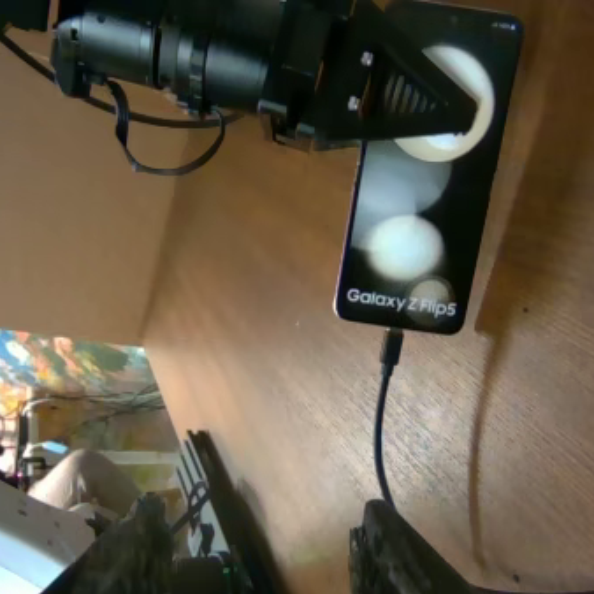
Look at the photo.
From where this photo was taken, how far away is the phone at x=426, y=176?
A: 6 inches B: 4 inches C: 12 inches
Answer: C
The phone at x=426, y=176 is on the left or the right of the end effector?
A: right B: left
Answer: A
